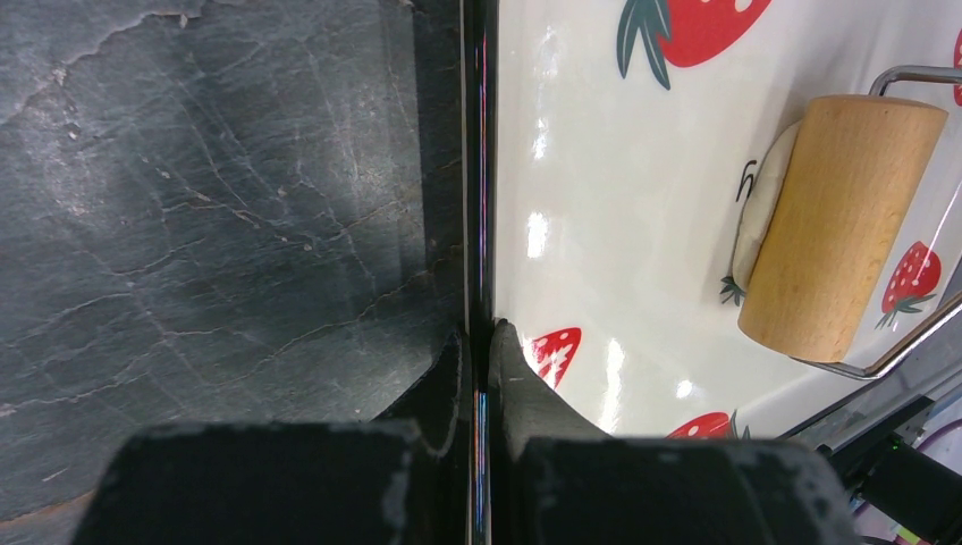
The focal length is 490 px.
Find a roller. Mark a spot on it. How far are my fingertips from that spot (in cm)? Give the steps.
Where the fingertips would meet: pixel (482, 335), depth ≈ 14.9 cm
Roller: pixel (826, 207), depth ≈ 18.1 cm
Ahead = object depth - fingertip depth = 18.1 - 14.9 = 3.2 cm
Right of the fingertips ≈ 12.7 cm
Down from the fingertips ≈ -4.3 cm
Total distance = sqrt(ahead^2 + right^2 + down^2) = sqrt(3.2^2 + 12.7^2 + (-4.3)^2) = 13.8 cm
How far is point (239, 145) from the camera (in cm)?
10.3
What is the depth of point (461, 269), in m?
0.144
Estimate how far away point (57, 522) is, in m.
0.115
